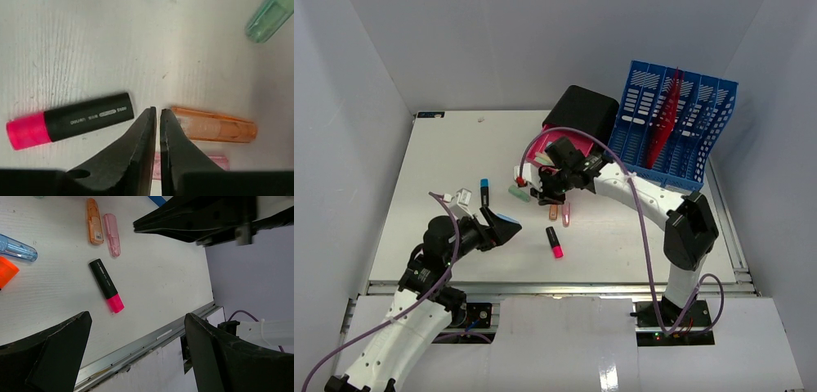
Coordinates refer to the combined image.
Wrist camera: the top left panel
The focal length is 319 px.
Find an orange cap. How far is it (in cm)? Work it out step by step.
Pixel: (213, 124)
Edges: (210, 141), (215, 113)
Size in pixels = √((215 - 210)² + (141 - 113)²) = 28 px
Actual size ≈ 2.5 cm
Depth = focal length × actual size / size in pixels = 319 × 2.5 / 28 = 28.5 cm
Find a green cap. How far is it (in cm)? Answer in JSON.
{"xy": [285, 0], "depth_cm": 27.4}
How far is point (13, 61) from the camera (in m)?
0.270
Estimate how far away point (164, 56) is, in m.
0.282
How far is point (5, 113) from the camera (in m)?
0.275
